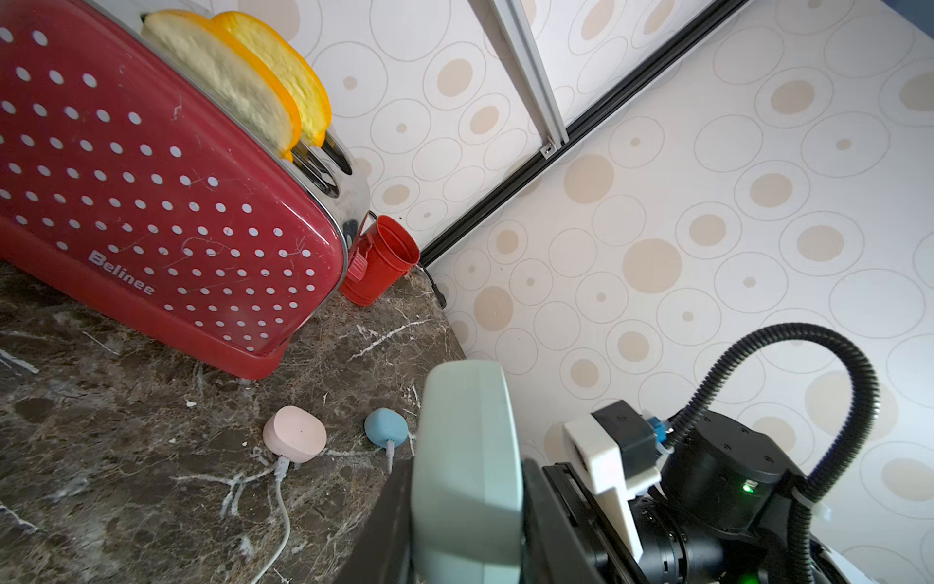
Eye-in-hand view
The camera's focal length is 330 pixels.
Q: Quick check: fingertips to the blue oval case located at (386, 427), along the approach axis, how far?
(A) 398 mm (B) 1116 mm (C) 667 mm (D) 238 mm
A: D
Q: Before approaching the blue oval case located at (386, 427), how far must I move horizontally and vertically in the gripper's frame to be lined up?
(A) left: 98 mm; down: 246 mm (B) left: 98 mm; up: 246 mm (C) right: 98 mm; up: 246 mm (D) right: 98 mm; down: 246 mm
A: A
